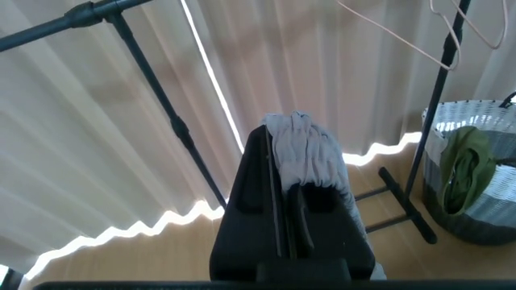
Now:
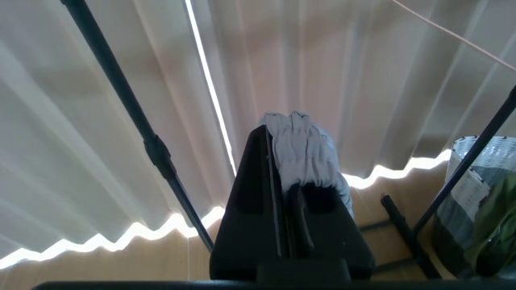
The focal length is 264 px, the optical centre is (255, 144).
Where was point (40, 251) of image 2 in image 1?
[94, 237]
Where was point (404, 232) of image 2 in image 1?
[399, 195]
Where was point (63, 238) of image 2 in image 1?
[111, 226]
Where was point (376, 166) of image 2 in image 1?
[373, 144]
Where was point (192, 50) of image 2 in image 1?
[198, 58]
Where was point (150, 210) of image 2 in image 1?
[179, 198]
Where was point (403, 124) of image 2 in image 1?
[386, 101]
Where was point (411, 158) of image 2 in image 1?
[404, 133]
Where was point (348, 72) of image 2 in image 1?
[327, 62]
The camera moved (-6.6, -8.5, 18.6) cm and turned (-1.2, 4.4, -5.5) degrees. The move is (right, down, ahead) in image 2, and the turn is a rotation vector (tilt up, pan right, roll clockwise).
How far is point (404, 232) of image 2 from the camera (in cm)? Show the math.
In image 1: (399, 195)
Lens distortion: small
Without the rotation = (399, 195) rotated by (1.2, -4.4, 5.5) degrees = (368, 200)
Parallax in x = 368 - 404 = -36 px
Pixels from centre = 368 - 255 = 113 px
Depth = (focal length · move right - pixels from centre · move ahead) / parallax = (264 · (-6.6) - 113 · 18.6) / (-36) = (-1742.4 - 2101.8) / (-36) = -3844.2 / (-36) = 106.8 cm
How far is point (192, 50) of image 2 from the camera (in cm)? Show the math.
In image 1: (198, 58)
Lens distortion: small
Without the rotation = (198, 58) rotated by (1.2, -4.4, 5.5) degrees = (185, 44)
Parallax in x = 185 - 192 = -7 px, too small to triangulate
Depth ≈ 68.0 cm
